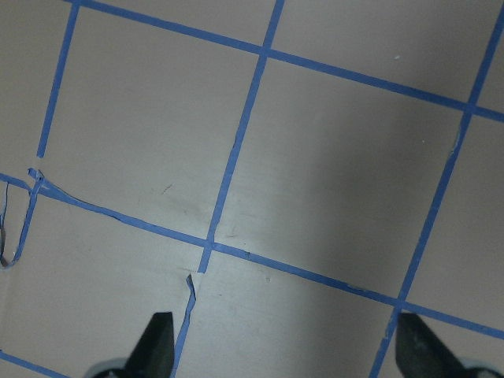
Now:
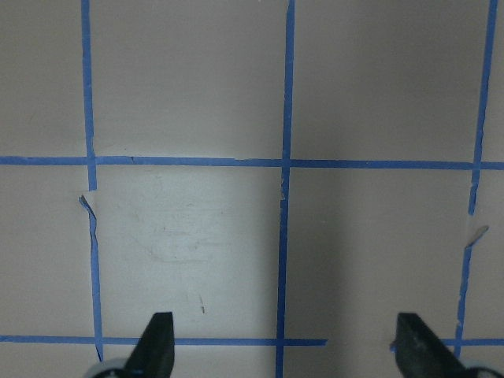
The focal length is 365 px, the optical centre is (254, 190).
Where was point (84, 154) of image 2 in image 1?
[204, 237]
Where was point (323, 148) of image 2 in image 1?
[441, 301]
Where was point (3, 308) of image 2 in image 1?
[83, 353]
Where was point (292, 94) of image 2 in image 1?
[426, 240]
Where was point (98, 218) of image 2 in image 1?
[198, 300]
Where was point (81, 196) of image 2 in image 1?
[189, 275]
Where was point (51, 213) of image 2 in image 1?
[156, 281]
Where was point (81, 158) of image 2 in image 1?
[201, 240]
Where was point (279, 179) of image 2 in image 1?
[387, 318]
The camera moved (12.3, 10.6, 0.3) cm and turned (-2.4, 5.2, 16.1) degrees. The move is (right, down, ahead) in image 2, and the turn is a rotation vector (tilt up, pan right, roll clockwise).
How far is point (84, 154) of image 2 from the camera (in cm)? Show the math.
In image 1: (204, 237)
Lens distortion: small
With the camera's turn undone = (204, 237) rotated by (2.4, -5.2, -16.1) degrees = (184, 239)
Parallax in x = 184 - 84 = 100 px
Pixels from centre = 184 - 254 = -70 px
Depth = (focal length * move right - pixels from centre * move ahead) / parallax = (365 * 12.3 - (-70) * 0.3) / 100 = (4489.5 - (-21)) / 100 = 4510.5 / 100 = 45.1 cm
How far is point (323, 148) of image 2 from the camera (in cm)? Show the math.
In image 1: (441, 301)
Lens distortion: small
With the camera's turn undone = (441, 301) rotated by (2.4, -5.2, -16.1) degrees = (420, 232)
Parallax in x = 420 - 323 = 97 px
Pixels from centre = 420 - 254 = 166 px
Depth = (focal length * move right - pixels from centre * move ahead) / parallax = (365 * 12.3 - 166 * 0.3) / 97 = (4489.5 - 49.8) / 97 = 4439.7 / 97 = 45.8 cm
